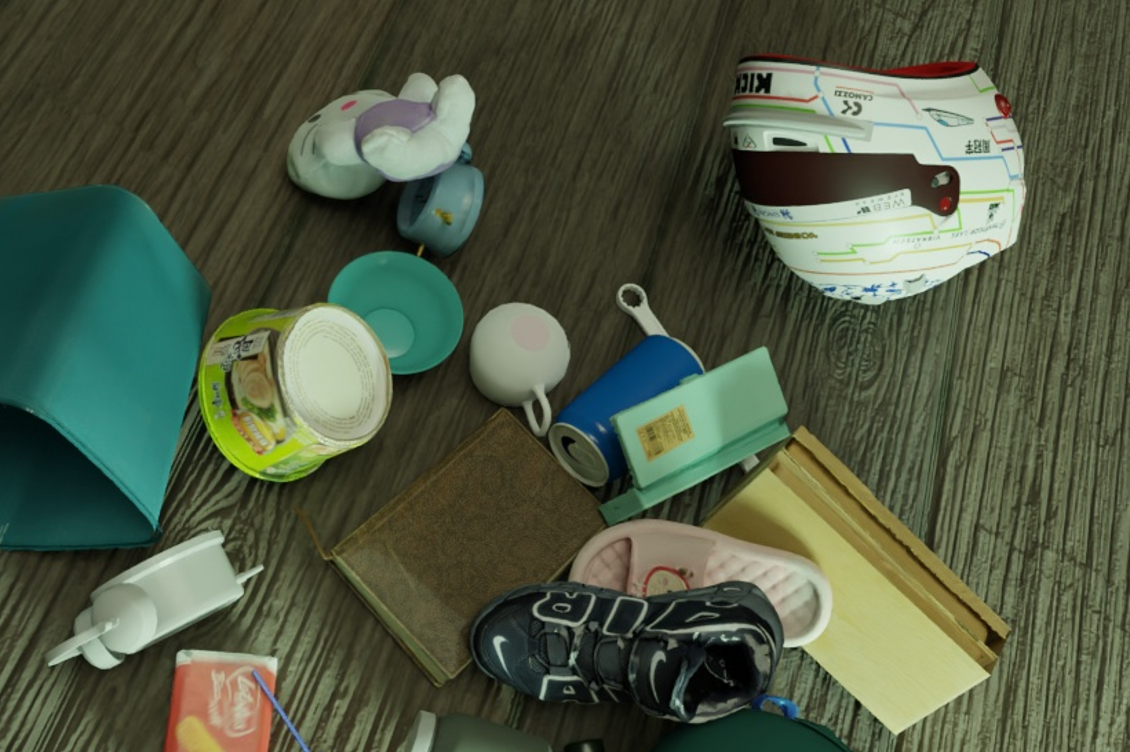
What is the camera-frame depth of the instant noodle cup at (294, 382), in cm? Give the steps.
Edges: (196, 391), (392, 391)
True size across the line of sight: about 15.9 cm
Apparent size = 392 - 196 = 196 px
Focal length: about 1260 px
Depth = focal length * true size / apparent size = 1260 * 15.9 / 196 = 102.2 cm
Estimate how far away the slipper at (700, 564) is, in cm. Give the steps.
Edges: (588, 539), (831, 614)
True size across the line of sight: about 21.4 cm
Apparent size = sqrt((831 - 588)^2 + (614 - 539)^2) = 254 px
Depth = focal length * true size / apparent size = 1260 * 21.4 / 254 = 106.2 cm
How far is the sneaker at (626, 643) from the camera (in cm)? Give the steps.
Edges: (470, 651), (783, 651)
True size across the line of sight: about 23.8 cm
Apparent size = 783 - 470 = 313 px
Depth = focal length * true size / apparent size = 1260 * 23.8 / 313 = 95.8 cm
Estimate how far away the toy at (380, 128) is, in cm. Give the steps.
Edges: (286, 162), (476, 103)
True size across the line of sight: about 18.0 cm
Apparent size = sqrt((476 - 286)^2 + (162 - 103)^2) = 199 px
Depth = focal length * true size / apparent size = 1260 * 18.0 / 199 = 114.0 cm
